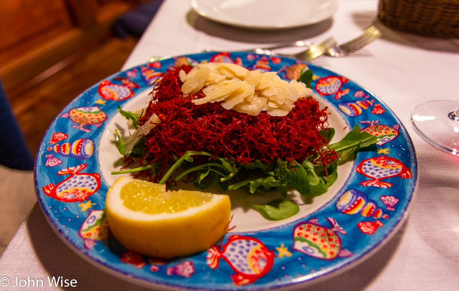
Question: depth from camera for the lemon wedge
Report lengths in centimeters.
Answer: approximately 21.4 cm

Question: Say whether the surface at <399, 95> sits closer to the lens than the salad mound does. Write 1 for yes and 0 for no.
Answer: 0

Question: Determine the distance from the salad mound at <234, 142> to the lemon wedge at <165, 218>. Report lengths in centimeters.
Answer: approximately 10.1 cm

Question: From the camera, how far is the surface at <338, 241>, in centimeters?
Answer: approximately 22.3 cm

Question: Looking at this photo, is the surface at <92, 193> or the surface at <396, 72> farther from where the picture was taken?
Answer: the surface at <396, 72>

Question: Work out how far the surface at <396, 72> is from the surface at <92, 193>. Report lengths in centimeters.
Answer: approximately 35.3 cm

